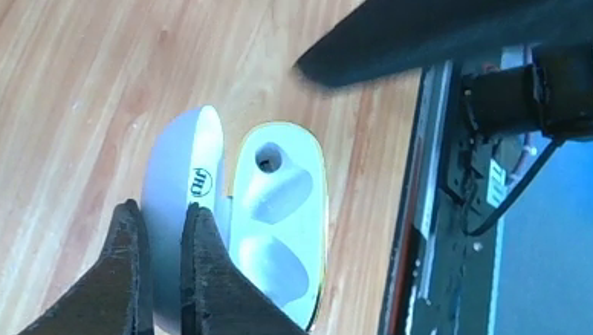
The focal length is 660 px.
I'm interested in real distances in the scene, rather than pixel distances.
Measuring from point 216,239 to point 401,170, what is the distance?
0.473 metres

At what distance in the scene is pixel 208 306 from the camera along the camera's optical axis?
0.089m

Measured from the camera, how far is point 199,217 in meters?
0.130

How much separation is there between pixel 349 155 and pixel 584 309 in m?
0.435

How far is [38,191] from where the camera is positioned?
1.072 ft

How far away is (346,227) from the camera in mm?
516

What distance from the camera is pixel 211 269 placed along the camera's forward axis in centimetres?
10.3

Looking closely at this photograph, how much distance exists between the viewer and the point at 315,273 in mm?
151

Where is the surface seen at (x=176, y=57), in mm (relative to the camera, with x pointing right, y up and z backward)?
(-76, 70, -410)

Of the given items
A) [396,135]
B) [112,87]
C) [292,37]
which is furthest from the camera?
[396,135]

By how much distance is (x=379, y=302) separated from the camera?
53.5 cm

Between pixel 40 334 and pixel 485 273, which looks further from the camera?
pixel 485 273

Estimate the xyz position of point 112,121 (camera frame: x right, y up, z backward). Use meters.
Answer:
(-0.106, 0.026, -0.367)

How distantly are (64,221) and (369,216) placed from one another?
27.0 centimetres

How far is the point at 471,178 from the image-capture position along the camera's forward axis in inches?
25.88

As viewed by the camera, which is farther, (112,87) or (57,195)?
(112,87)

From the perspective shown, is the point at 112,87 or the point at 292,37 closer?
the point at 112,87

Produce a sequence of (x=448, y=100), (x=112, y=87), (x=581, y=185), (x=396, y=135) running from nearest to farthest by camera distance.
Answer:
(x=112, y=87)
(x=396, y=135)
(x=448, y=100)
(x=581, y=185)

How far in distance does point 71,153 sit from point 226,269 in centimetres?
26.6

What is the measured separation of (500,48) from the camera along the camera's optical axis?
0.141 metres

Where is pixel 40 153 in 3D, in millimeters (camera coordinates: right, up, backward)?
(-134, 7, -330)

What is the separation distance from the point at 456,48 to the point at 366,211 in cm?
40.0
